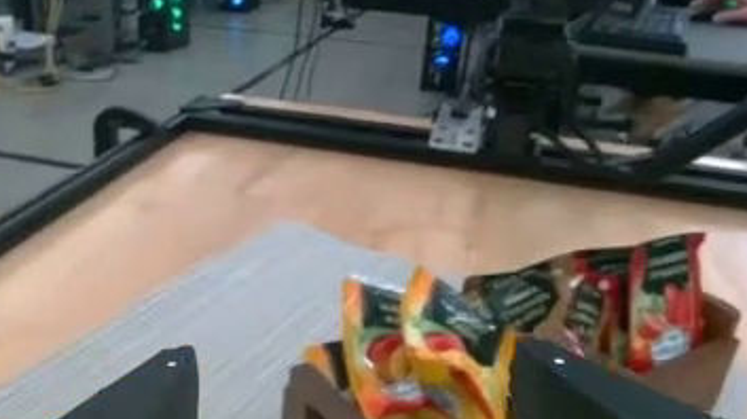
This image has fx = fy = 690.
how much distance between gripper fingers and the sachets at <434, 343>
a) 8.2 inches
b) 13.3 inches
a
